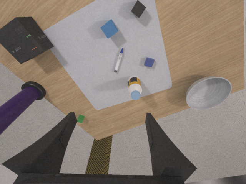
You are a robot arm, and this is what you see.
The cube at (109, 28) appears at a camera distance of 325 millimeters.
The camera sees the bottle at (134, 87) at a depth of 381 millimeters.
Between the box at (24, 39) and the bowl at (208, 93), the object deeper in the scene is the bowl.
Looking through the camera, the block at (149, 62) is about 398 millimeters away.
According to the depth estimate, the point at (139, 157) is 2565 millimeters from the camera.
